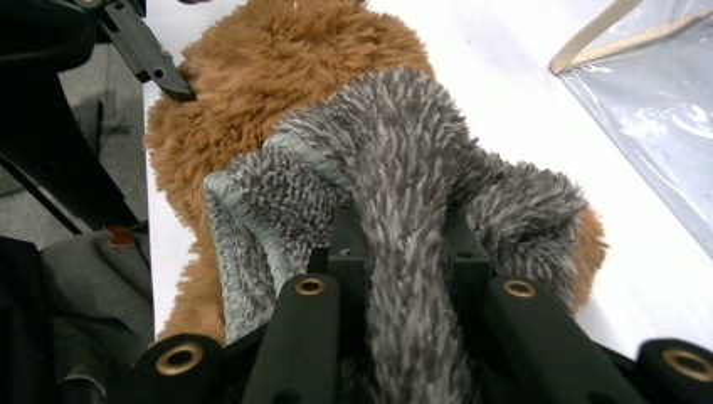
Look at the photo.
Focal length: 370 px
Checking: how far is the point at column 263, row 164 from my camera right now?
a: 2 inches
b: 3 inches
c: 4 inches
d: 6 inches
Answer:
c
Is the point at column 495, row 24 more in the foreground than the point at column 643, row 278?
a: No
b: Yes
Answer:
a
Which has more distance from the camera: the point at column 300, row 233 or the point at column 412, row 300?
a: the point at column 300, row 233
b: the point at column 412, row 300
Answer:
a
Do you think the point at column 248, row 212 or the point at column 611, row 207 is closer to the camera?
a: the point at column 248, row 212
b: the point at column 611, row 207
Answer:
a
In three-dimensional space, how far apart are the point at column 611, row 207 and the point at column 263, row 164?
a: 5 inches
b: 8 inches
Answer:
b
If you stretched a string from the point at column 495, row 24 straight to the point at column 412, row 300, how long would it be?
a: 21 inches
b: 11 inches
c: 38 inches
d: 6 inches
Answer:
b
